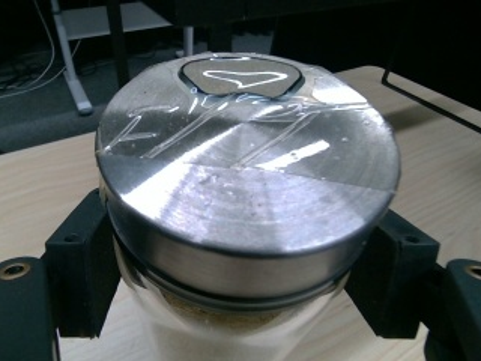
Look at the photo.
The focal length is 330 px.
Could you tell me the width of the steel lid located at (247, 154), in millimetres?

57

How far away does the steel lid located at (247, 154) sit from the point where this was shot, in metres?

0.065

